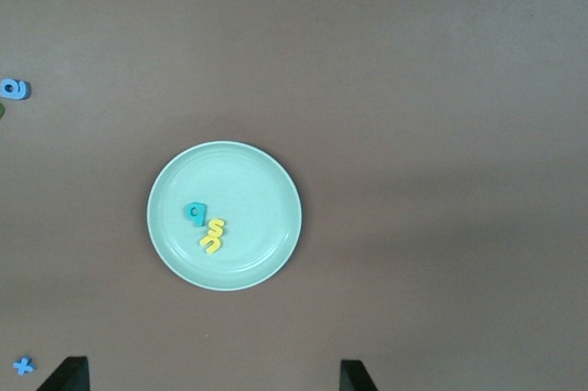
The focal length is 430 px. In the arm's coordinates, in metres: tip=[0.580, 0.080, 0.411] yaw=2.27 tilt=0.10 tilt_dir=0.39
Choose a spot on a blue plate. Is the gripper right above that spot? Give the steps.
Blue plate: at (245, 189)
Where the gripper would land: (244, 194)
Offset right in the picture ≈ 0.000 m
Offset up in the picture ≈ 0.005 m
Picture right, in the arm's axes = (cos(yaw), sin(yaw)) = (cos(2.27), sin(2.27)) = (-0.644, 0.765)
Picture up, in the arm's axes = (-sin(yaw), cos(yaw)) = (-0.765, -0.644)
Move = offset right · picture right + offset up · picture up = 0.000 · (-0.644, 0.765) + 0.005 · (-0.765, -0.644) = (-0.004, -0.003) m
New position = tip + move = (0.580, 0.080) + (-0.004, -0.003) = (0.576, 0.077) m
Distance to move = √((-0.004)² + (-0.003)²) = 0.005 m
Lined up (within 0.02 m)? 0.005 < 0.02, so yes
